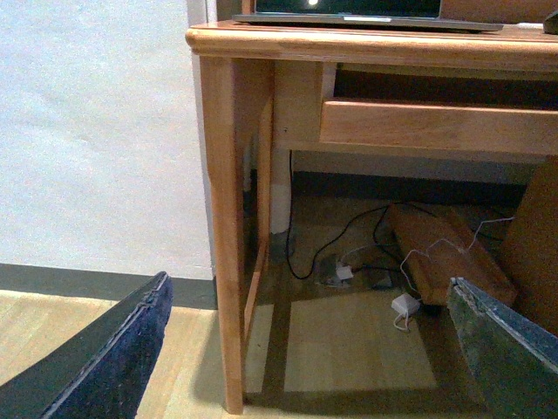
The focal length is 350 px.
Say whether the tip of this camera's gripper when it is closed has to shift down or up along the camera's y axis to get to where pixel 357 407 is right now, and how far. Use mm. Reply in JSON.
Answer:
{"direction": "down", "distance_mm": 399}

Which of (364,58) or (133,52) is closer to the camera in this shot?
(364,58)

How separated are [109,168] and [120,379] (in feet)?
2.565

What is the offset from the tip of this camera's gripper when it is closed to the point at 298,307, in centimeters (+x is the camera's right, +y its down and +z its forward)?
(4.8, 24.4, 89.2)

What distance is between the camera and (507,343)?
7.8 centimetres

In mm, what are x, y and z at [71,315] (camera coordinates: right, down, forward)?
(-565, 276, 943)

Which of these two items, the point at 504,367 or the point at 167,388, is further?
the point at 167,388

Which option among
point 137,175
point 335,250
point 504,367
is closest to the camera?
point 504,367

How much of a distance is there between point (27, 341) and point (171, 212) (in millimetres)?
505

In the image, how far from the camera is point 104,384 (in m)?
0.068

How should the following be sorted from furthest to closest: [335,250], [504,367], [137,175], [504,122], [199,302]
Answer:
[335,250]
[199,302]
[137,175]
[504,122]
[504,367]

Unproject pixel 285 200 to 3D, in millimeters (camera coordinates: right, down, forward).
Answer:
(21, -43, 1063)

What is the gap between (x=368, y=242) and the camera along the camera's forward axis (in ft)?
4.261

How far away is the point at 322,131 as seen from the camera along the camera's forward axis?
0.376 m

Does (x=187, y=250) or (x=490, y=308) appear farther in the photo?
(x=187, y=250)

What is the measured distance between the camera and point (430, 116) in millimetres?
348

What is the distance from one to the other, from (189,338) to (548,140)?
2.770 feet

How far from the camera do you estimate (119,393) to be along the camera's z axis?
0.244ft

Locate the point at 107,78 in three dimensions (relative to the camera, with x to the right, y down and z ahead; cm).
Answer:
(-32.9, -26.0, 66.4)

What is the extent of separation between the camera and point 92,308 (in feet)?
3.169

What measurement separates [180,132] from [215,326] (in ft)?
1.708

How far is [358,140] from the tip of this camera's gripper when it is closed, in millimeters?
301

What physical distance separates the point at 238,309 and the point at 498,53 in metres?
0.491

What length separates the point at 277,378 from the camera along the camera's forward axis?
2.643 ft

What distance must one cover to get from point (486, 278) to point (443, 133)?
2.720 feet

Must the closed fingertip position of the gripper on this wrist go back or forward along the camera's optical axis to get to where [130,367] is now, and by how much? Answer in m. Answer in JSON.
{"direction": "back", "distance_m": 0.024}

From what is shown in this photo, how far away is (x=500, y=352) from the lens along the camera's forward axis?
8.1 centimetres
